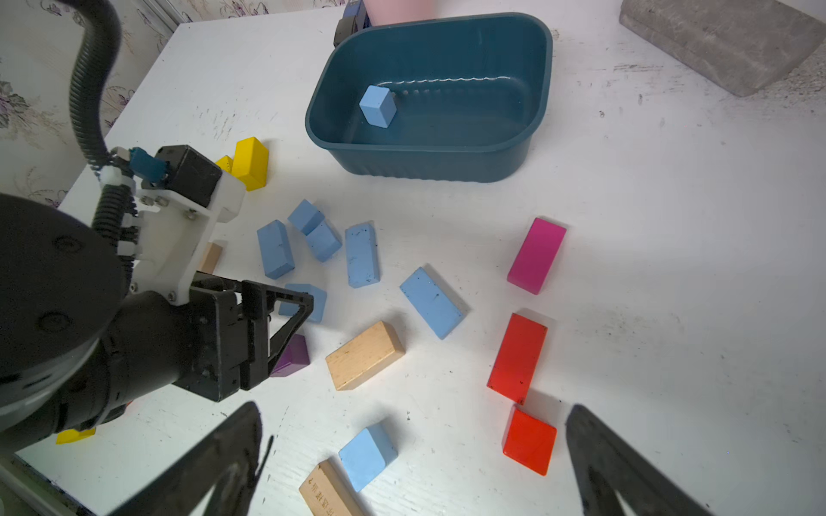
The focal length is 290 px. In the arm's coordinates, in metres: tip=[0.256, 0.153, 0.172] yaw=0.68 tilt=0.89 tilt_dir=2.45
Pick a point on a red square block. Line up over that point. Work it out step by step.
Red square block: pixel (529, 439)
Going straight down, the gripper lands at: (463, 402)
Gap right in the picture ≈ 0.034 m
Gap up in the picture ≈ -0.002 m
Picture right, in the arm's axes = (cos(yaw), sin(yaw)) = (cos(0.68), sin(0.68)) = (0.778, 0.629)
Picture up, in the arm's axes = (-sin(yaw), cos(yaw)) = (-0.629, 0.778)
Move = gap right * picture right + gap up * picture up = 0.034 * (0.778, 0.629) + (-0.002) * (-0.629, 0.778) = (0.028, 0.020) m
Target = tip + move = (0.256, 0.153) + (0.028, 0.020) = (0.284, 0.173) m
Length of the move = sqrt(0.028^2 + 0.020^2) = 0.034 m
Lined up before the move (within 0.02 m)? 0.034 >= 0.02, so no
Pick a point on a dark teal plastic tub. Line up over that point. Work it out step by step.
Dark teal plastic tub: pixel (429, 166)
Going straight down, the gripper lands at: (463, 402)
Gap right in the picture ≈ -0.018 m
Gap up in the picture ≈ 0.201 m
Picture right, in the arm's axes = (cos(yaw), sin(yaw)) = (cos(0.68), sin(0.68)) = (0.778, 0.629)
Picture up, in the arm's axes = (-sin(yaw), cos(yaw)) = (-0.629, 0.778)
Move = gap right * picture right + gap up * picture up = -0.018 * (0.778, 0.629) + 0.201 * (-0.629, 0.778) = (-0.140, 0.145) m
Target = tip + move = (0.256, 0.153) + (-0.140, 0.145) = (0.116, 0.298) m
Length of the move = sqrt((-0.140)^2 + 0.145^2) = 0.202 m
Lined up before the move (within 0.02 m)? 0.202 >= 0.02, so no
